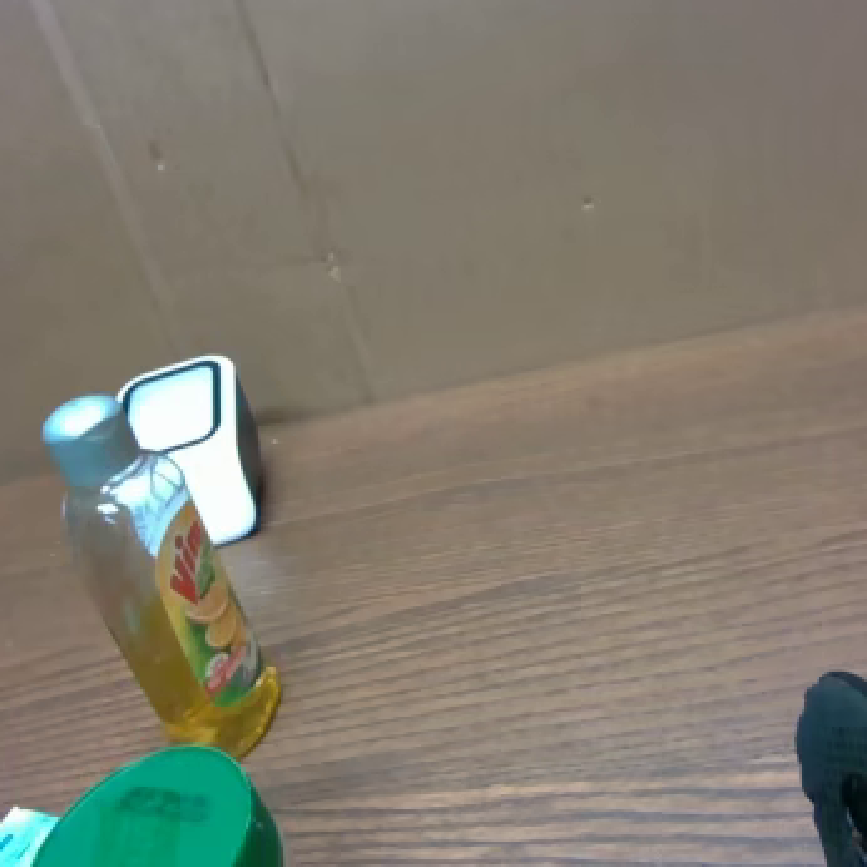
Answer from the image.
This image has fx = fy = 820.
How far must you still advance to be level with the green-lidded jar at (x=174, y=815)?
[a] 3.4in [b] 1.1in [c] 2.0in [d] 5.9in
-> [a] 3.4in
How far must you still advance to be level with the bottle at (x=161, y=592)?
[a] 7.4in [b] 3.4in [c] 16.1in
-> [a] 7.4in
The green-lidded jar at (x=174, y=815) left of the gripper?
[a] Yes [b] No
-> [a] Yes
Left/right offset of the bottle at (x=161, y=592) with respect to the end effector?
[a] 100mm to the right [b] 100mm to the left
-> [b] 100mm to the left
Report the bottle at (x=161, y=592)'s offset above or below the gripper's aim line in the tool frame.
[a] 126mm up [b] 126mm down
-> [b] 126mm down
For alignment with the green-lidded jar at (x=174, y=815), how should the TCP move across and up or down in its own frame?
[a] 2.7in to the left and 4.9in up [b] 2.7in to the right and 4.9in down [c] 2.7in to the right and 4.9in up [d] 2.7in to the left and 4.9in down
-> [d] 2.7in to the left and 4.9in down
